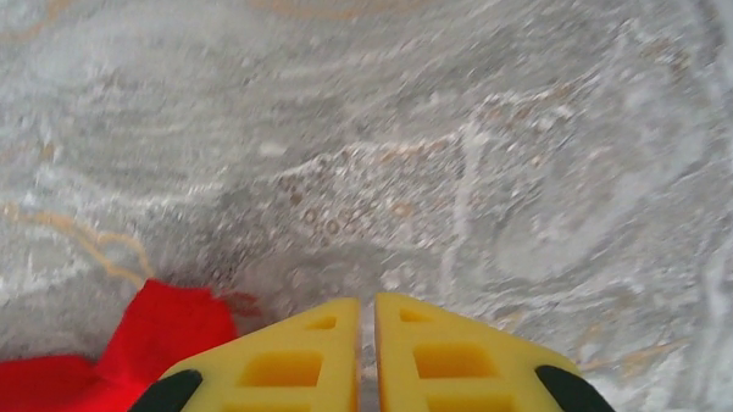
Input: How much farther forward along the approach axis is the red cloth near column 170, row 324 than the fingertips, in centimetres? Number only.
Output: 2
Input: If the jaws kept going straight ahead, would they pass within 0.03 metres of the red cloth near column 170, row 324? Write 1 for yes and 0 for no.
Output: 0
